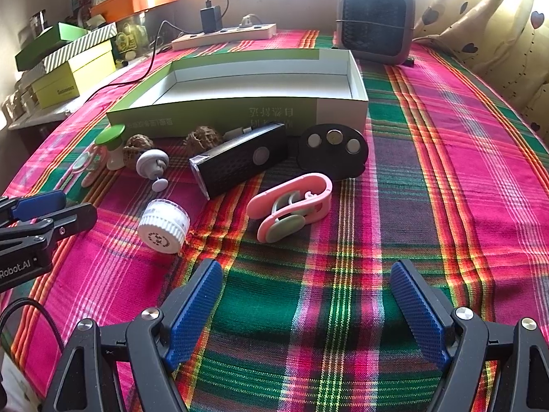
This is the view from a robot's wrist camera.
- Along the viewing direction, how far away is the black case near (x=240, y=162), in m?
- The depth is 0.152 m.
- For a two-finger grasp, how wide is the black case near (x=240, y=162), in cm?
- I'd say 2.8 cm.
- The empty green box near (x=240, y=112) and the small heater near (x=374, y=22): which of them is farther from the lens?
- The small heater.
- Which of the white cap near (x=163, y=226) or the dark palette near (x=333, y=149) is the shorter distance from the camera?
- The white cap is closer to the camera.
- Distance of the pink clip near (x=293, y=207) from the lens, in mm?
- Approximately 127 mm.
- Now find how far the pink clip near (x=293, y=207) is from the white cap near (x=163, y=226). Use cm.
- They're about 6.6 cm apart.
